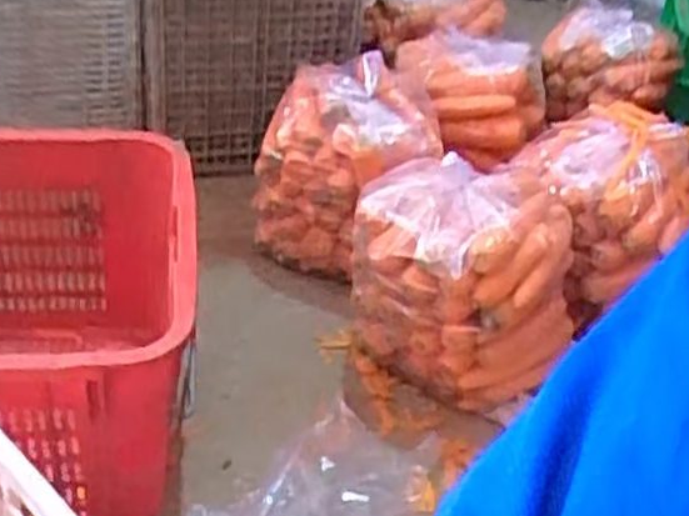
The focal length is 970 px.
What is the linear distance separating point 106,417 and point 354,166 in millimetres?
594

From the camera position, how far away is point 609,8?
166.3 cm

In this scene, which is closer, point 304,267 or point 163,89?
point 304,267

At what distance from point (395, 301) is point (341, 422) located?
168 mm

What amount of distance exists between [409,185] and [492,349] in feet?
0.760

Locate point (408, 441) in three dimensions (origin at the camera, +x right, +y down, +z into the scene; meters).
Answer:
(0.083, 0.240, 1.271)

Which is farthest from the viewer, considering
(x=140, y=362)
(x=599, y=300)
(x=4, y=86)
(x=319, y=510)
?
(x=4, y=86)

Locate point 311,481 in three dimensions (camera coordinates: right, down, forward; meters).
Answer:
(-0.038, 0.260, 1.134)

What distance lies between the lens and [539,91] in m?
1.548

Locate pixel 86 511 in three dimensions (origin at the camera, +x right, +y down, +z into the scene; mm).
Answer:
(-283, 279, 1077)

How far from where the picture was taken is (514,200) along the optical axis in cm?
120.0

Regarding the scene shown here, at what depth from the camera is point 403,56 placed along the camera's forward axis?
5.148 ft

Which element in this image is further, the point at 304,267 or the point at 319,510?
the point at 304,267

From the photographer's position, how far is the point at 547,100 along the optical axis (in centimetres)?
151.2

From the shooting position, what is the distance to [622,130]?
1.349 meters

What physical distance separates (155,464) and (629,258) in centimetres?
70.2

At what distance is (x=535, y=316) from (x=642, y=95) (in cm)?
55.5

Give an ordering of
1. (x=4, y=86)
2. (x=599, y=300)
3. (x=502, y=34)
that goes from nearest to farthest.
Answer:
1. (x=599, y=300)
2. (x=502, y=34)
3. (x=4, y=86)

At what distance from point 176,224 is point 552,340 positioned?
1.659 ft

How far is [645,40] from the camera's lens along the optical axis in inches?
64.17

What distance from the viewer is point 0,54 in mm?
1933

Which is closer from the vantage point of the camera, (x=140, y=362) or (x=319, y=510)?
(x=140, y=362)

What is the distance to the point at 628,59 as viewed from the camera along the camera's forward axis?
5.202 feet
